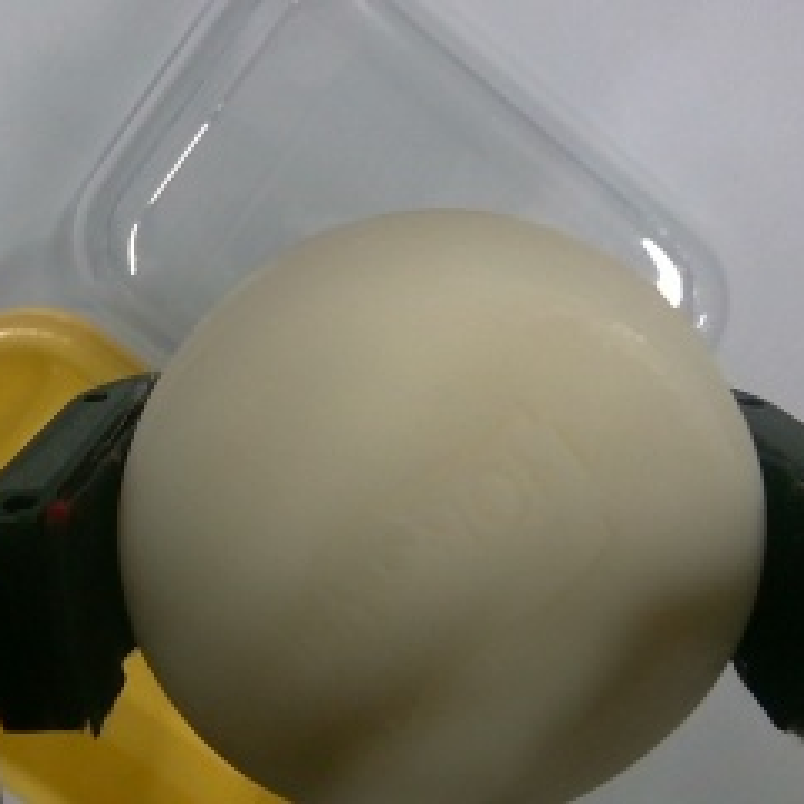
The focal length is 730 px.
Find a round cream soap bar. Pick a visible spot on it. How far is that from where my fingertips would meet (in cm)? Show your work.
Where the fingertips would meet: at (410, 415), depth ≈ 11.2 cm
Round cream soap bar: at (440, 517), depth ≈ 7.1 cm
Forward = object depth − fingertip depth = 7.1 − 11.2 = -4.1 cm
Right of the fingertips ≈ -0.1 cm
Down from the fingertips ≈ 0.9 cm
Distance = √(forward² + right² + down²) = √((-4.1)² + (-0.1)² + 0.9²) = 4.2 cm
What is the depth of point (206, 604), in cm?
7.6
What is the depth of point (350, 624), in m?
0.074
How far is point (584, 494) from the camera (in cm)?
7.0
